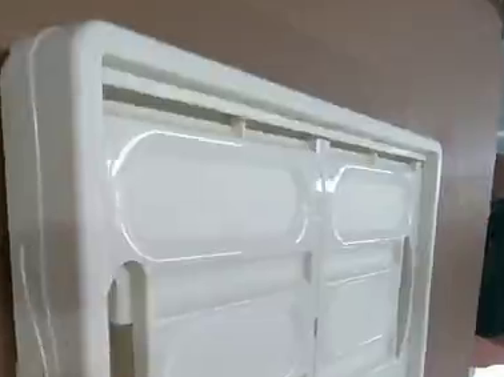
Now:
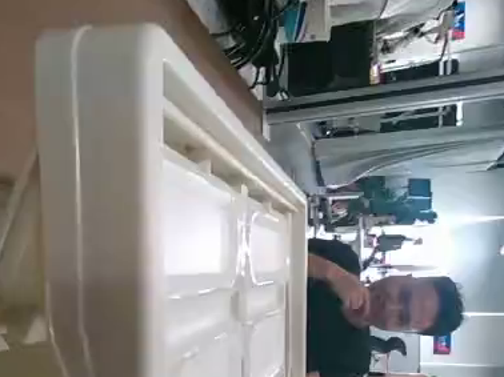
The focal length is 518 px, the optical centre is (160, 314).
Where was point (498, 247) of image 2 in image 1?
out of view
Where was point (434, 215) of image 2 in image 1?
out of view
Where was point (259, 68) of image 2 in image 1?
out of view
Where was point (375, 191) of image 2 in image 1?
out of view
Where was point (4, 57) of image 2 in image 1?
out of view
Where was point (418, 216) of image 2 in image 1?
out of view
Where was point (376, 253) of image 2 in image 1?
out of view
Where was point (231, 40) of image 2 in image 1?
out of view
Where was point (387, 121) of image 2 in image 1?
out of view
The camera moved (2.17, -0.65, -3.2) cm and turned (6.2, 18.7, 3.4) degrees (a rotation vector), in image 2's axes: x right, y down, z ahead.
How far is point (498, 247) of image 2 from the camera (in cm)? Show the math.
Same point in image 1: out of view, so can't triangulate
Estimated depth ≈ 584.1 cm
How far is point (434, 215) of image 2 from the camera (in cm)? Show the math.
Same point in image 1: out of view, so can't triangulate
Estimated depth ≈ 611.2 cm
